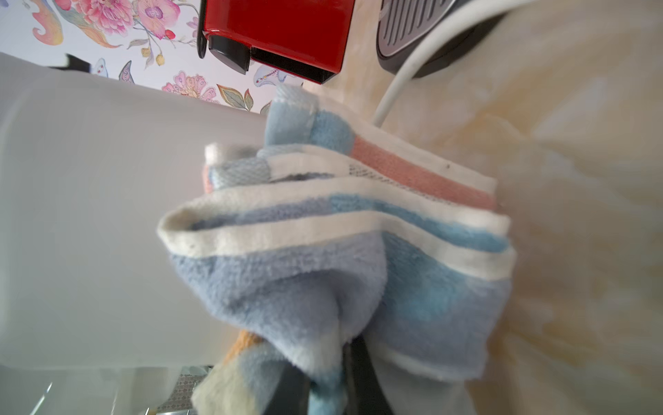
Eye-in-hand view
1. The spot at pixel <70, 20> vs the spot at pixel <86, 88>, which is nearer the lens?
The spot at pixel <86, 88>, it seems.
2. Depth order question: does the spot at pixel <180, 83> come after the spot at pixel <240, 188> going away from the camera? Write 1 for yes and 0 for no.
1
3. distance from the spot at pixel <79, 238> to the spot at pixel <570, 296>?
My estimate is 19.5 centimeters.
